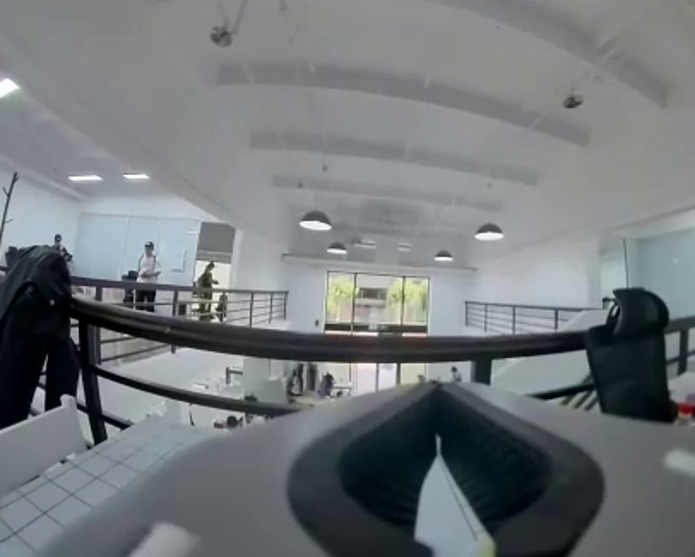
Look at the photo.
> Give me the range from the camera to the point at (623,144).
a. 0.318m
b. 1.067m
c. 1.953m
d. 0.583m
c
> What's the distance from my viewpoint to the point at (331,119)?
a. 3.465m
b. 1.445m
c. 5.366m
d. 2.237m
a
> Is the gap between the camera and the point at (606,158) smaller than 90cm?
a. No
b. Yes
a
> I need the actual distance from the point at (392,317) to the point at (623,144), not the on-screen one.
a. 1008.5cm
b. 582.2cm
b
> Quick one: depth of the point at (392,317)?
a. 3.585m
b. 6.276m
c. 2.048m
b
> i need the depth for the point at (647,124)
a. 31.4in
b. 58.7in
b
